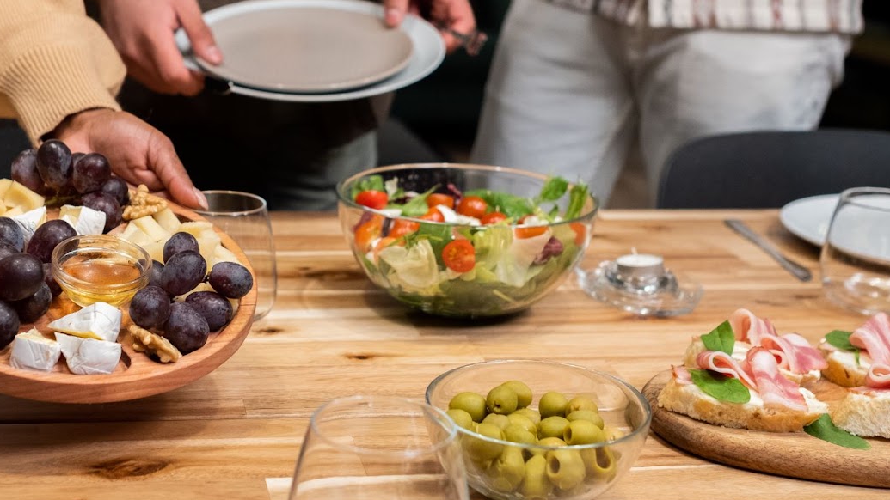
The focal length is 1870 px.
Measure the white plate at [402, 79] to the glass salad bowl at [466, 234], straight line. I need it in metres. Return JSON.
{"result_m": 0.34}
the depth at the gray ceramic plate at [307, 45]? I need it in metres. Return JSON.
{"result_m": 1.79}
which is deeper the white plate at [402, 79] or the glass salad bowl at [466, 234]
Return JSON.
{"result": "white plate"}
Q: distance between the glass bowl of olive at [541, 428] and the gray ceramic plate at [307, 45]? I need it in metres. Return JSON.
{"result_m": 0.70}
